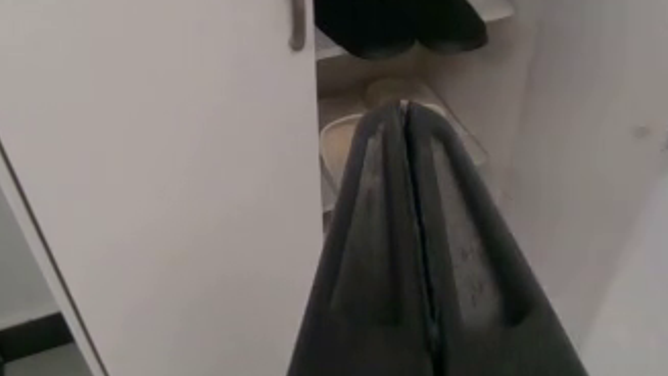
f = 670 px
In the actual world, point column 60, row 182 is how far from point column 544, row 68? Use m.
A string stretched from point column 60, row 182 to point column 544, row 68 would measure 0.415 m.

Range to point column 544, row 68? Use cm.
Along the camera's viewing axis, point column 544, row 68 is 60.4 cm out.

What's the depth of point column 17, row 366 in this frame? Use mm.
Point column 17, row 366 is at a depth of 952 mm.

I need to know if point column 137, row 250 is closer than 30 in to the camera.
yes

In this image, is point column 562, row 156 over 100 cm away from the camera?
no

